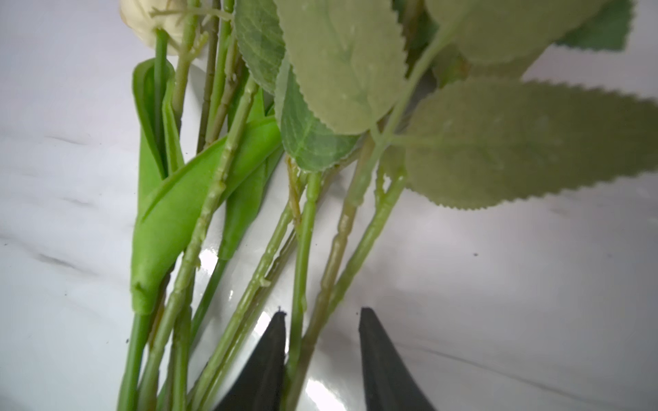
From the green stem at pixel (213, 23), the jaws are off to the right as seen in the photo.
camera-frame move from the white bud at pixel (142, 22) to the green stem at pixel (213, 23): 3.7 cm to the right, 0.3 cm down and 0.4 cm back
